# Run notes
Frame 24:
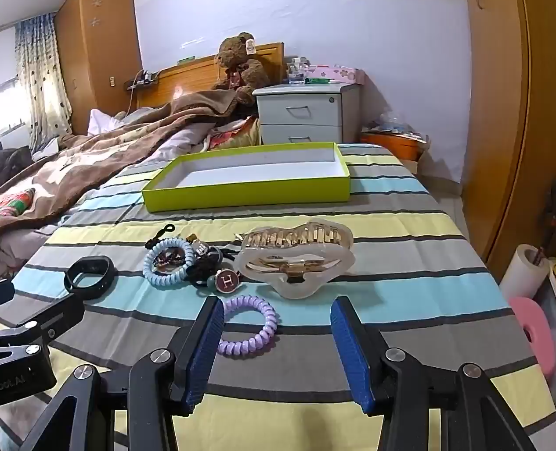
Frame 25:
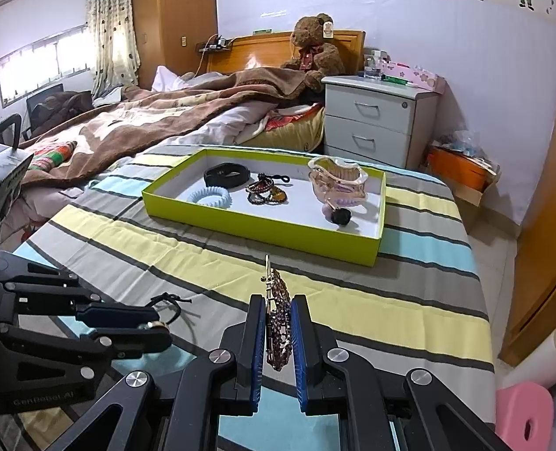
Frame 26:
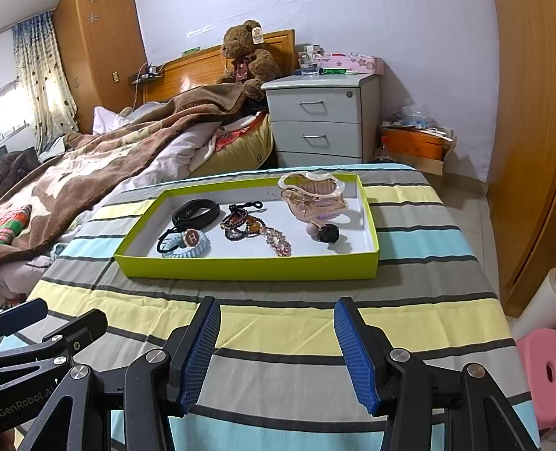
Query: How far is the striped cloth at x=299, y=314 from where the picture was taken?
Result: 21.5 cm
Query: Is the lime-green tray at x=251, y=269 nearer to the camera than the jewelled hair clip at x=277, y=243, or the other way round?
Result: The lime-green tray
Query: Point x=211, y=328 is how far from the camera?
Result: 10.1 cm
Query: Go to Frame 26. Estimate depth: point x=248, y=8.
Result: 123.5 cm
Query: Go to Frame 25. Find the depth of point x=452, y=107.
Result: 103.7 cm
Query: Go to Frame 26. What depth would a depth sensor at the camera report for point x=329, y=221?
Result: 31.0 cm
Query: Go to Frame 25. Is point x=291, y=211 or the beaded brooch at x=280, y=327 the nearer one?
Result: The beaded brooch at x=280, y=327
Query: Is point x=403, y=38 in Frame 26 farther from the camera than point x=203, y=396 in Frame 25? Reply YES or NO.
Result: YES
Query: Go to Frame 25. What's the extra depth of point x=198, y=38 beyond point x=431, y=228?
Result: 157.5 cm
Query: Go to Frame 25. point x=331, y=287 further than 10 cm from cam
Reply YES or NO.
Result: YES
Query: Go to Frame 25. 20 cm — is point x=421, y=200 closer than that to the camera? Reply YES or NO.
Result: NO
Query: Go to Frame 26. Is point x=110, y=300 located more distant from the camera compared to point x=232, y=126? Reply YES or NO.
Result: NO
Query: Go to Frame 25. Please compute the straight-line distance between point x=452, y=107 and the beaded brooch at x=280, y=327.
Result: 141.2 cm
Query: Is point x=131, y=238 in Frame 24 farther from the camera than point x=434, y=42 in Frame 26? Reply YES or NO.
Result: NO
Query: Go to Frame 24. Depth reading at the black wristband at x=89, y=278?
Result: 24.1 cm
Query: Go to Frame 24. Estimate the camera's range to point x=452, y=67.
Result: 100.5 cm
